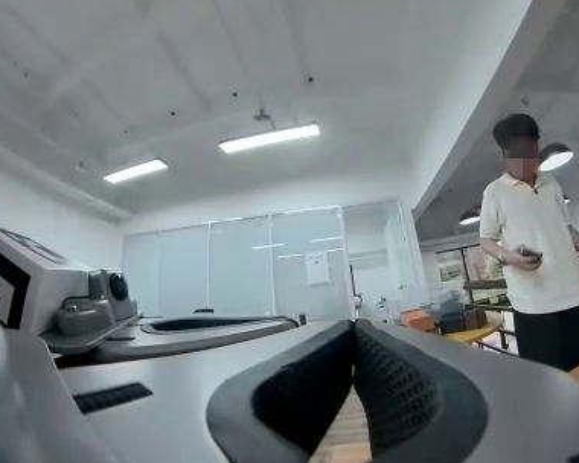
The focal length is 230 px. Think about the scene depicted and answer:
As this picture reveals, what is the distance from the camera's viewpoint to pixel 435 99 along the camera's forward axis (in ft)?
5.840

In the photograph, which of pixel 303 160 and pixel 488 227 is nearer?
pixel 488 227

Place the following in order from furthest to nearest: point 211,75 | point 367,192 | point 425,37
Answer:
point 367,192 → point 211,75 → point 425,37

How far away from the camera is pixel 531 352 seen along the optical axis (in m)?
0.590

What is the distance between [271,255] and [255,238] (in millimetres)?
407

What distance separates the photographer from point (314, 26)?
2.064 metres

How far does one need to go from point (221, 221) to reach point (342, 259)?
2.155 m

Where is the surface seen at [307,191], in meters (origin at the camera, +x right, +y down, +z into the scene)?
(0.274, -0.657, 3.752)

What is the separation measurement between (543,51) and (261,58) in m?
3.908

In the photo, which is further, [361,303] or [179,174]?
[179,174]

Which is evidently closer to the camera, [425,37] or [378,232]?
[425,37]

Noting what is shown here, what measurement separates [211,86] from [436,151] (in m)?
3.110

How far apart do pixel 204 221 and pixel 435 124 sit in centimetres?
389.7

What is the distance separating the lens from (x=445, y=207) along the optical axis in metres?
5.120

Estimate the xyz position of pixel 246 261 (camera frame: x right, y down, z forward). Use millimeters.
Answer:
(-707, 482, 3861)

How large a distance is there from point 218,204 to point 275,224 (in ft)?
3.765

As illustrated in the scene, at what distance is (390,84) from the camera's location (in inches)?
106.31

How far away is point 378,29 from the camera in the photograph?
1.974 meters

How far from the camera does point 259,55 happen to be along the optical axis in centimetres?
248.7

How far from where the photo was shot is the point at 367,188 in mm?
3454

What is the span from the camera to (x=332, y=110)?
3294mm

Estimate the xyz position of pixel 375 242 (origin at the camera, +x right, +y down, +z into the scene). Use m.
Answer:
(1.360, 0.204, 3.521)

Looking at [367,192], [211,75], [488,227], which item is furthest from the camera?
[367,192]
